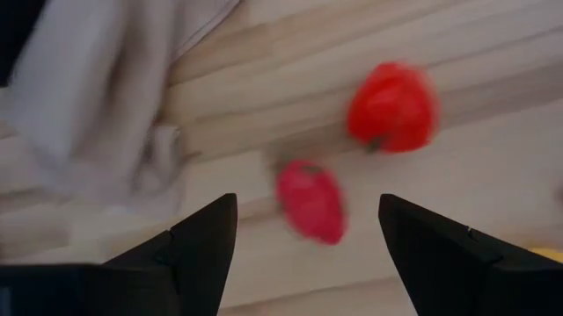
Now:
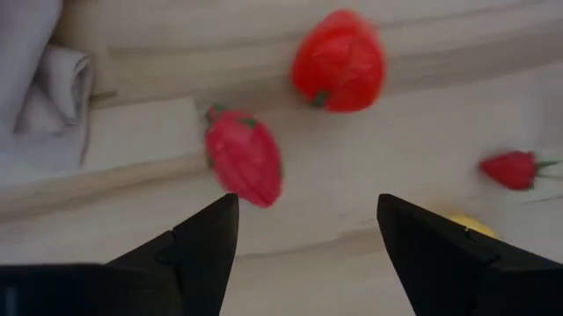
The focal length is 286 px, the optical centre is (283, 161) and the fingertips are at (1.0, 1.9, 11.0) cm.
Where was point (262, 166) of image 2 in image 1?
[326, 206]
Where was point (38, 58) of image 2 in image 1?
[145, 136]
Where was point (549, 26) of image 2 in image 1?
out of view
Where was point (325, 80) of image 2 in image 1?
[378, 127]
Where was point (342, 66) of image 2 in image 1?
[392, 113]
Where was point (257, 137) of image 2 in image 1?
[319, 180]
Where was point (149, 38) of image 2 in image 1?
[225, 105]
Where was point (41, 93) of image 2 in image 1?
[148, 161]
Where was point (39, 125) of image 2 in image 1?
[147, 185]
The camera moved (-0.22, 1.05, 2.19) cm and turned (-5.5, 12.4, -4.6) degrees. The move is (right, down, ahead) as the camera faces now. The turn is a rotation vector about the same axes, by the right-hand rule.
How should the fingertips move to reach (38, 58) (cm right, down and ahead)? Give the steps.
Same point in image 1: (145, 136)
Lens distortion: small
With the camera's turn undone = (145, 136) rotated by (5.5, -12.4, 4.6) degrees = (59, 87)
Shift in y = 87 − 58 = 29 px
Pixels from centre = 87 − 161 = -74 px
Depth = (focal length × move down − pixels from centre × move ahead) / shift = (286 × 1.05 − (-74) × 2.19) / 29 = (300.3 − (-162.06)) / 29 = 462.36 / 29 = 15.9 cm
Right of the camera ≈ -13.8 cm
Down from the camera ≈ -5.8 cm
Offset = (right, down, depth) − fingertips = (-13.8, -5.8, 15.9) − (1.0, 1.9, 11.0) = (-14.8, -7.7, 4.9) cm
Between the fingers? no
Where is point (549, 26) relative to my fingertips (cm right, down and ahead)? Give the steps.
Same point in image 1: out of view, so can't triangulate
Estimated depth ≈ 20.7 cm
Right of the camera ≈ 19.4 cm
Down from the camera ≈ -9.8 cm
Offset = (right, down, depth) − fingertips = (19.4, -9.8, 20.7) − (1.0, 1.9, 11.0) = (18.4, -11.7, 9.7) cm
Between the fingers? no
